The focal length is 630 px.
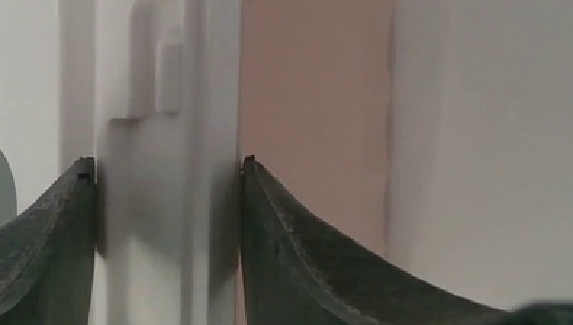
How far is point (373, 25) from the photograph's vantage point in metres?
0.250

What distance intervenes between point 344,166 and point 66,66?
0.125 m

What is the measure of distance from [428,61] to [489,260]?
3.03 inches

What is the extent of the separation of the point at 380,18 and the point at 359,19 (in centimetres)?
1.6

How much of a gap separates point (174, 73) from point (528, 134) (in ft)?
0.503

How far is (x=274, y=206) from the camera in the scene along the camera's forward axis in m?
0.112

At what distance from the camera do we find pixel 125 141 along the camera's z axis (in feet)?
0.447

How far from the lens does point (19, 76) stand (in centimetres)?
15.7

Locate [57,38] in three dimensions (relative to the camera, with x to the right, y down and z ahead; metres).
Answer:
(-0.057, -0.031, 0.147)

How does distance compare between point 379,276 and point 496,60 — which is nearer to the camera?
point 379,276

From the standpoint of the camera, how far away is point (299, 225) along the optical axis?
0.105 m

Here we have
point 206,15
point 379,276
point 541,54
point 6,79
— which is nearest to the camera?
point 379,276

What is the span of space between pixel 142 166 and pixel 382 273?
6.6 cm

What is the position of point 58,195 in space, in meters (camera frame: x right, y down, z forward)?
(-0.042, 0.006, 0.112)

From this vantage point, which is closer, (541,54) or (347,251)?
(347,251)

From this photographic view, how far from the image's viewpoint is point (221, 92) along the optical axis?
13.2 cm

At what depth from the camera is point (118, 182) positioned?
0.457 ft

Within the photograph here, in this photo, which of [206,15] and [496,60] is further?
[496,60]

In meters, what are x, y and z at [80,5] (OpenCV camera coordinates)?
(-0.049, -0.037, 0.141)

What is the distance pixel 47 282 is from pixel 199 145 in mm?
55

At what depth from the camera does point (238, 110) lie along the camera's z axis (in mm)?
138

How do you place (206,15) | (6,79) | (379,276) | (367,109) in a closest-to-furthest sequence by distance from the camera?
1. (379,276)
2. (206,15)
3. (6,79)
4. (367,109)

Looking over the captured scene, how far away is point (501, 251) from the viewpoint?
0.809ft
